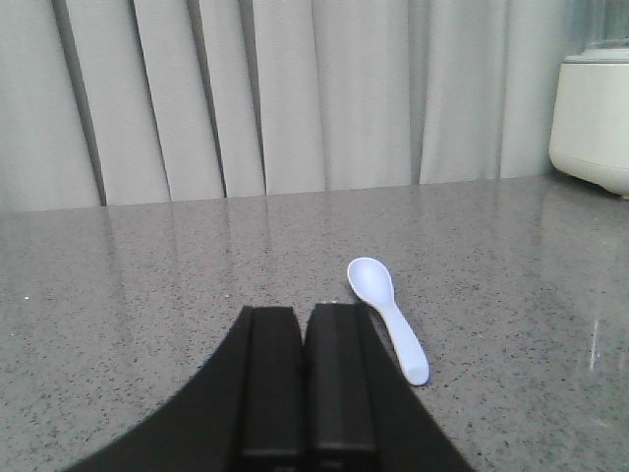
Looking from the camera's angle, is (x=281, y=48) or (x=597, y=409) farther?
(x=281, y=48)

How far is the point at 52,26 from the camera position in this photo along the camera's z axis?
2.121ft

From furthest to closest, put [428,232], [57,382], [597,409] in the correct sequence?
[428,232]
[57,382]
[597,409]

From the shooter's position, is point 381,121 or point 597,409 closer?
point 597,409

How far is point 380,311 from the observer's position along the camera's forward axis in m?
0.363

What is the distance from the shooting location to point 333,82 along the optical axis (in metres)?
0.710

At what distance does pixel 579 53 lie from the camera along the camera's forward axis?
2.155ft

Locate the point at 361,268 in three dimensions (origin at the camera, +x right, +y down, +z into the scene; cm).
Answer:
(5.1, 4.7, 42.4)

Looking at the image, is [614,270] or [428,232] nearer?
[614,270]

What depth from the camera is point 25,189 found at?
0.716 meters

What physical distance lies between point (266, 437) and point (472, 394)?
0.258m

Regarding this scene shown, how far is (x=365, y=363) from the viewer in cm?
8.7

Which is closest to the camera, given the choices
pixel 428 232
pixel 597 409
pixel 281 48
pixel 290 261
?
pixel 597 409

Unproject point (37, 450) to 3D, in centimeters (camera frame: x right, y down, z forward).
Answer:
(-14.8, 13.1, 27.1)

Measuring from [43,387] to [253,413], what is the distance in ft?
1.013

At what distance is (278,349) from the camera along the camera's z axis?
3.65 inches

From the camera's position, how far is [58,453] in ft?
0.880

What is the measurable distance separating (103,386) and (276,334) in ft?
0.892

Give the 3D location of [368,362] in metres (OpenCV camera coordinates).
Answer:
(0.012, 0.027, 0.087)

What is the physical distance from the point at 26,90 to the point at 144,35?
0.185m

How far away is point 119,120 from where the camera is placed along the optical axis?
0.678m

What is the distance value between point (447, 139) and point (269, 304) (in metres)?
0.436

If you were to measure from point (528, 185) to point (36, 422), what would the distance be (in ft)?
2.145
